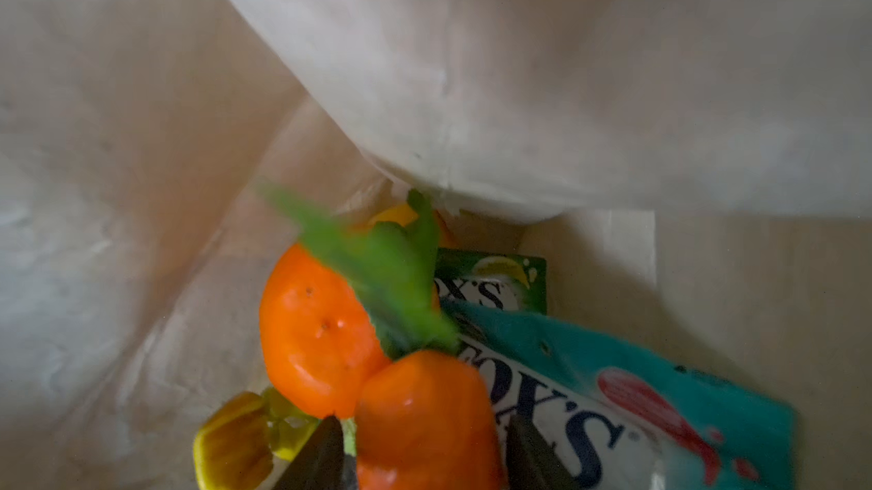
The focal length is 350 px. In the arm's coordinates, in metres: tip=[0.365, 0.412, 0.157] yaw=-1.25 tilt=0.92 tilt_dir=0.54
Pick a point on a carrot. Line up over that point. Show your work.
Carrot: at (427, 472)
Where the gripper would land: (422, 434)
Gap right in the picture ≈ 0.005 m
Gap up in the picture ≈ -0.006 m
Picture right, in the arm's axes = (cos(yaw), sin(yaw)) = (cos(-1.25), sin(-1.25)) = (0.315, -0.949)
Picture up, in the arm's axes = (-sin(yaw), cos(yaw)) = (0.949, 0.315)
Move = gap right × picture right + gap up × picture up = 0.005 × (0.315, -0.949) + (-0.006) × (0.949, 0.315) = (-0.004, -0.007) m
Target = tip + move = (0.365, 0.412) + (-0.004, -0.007) = (0.361, 0.405) m
Length of the move = √((-0.004)² + (-0.007)²) = 0.008 m
Already lined up (within 0.02 m)? 0.008 < 0.02, so yes
